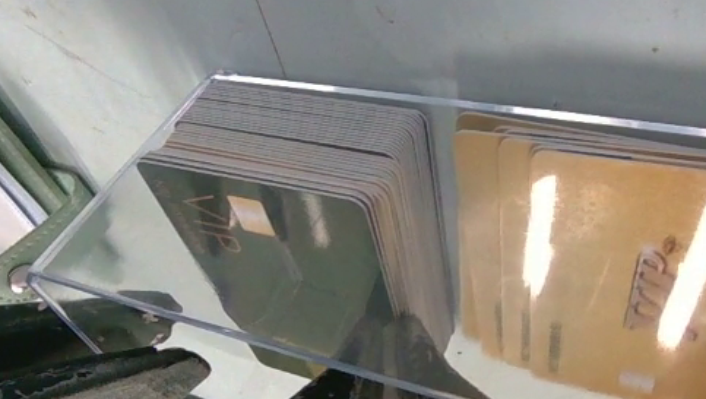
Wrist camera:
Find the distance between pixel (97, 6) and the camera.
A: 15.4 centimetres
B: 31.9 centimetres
A
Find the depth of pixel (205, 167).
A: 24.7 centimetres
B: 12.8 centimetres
B
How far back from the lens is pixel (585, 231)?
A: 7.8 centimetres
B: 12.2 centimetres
B
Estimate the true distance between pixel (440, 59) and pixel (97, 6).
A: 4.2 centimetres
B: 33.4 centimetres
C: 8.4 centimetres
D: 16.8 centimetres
C
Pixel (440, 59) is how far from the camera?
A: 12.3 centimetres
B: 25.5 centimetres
A
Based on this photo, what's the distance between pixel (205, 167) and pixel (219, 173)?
0.4 centimetres
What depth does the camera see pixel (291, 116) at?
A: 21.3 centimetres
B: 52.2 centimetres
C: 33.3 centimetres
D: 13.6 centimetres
D
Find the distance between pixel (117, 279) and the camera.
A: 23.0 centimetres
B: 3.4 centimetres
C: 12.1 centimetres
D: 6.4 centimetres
C
